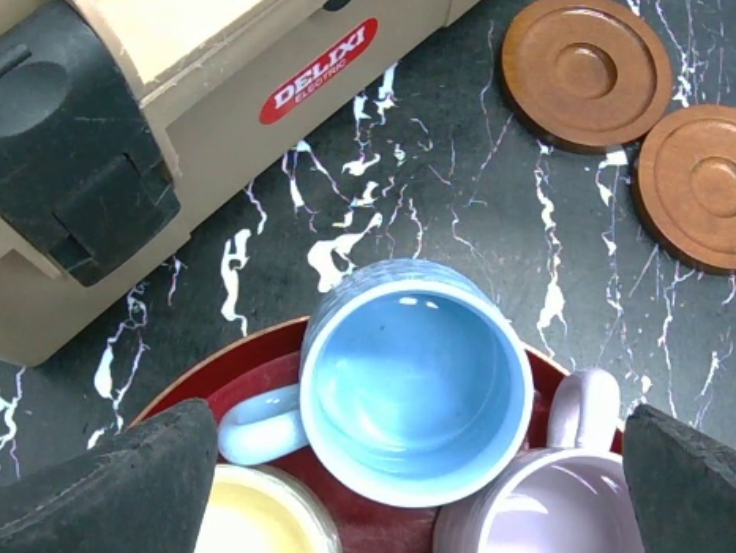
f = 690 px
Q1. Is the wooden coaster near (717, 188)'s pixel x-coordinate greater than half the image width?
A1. yes

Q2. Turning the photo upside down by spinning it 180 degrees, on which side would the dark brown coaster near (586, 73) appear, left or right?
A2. left

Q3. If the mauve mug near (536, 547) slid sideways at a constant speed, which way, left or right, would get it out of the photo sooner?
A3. right

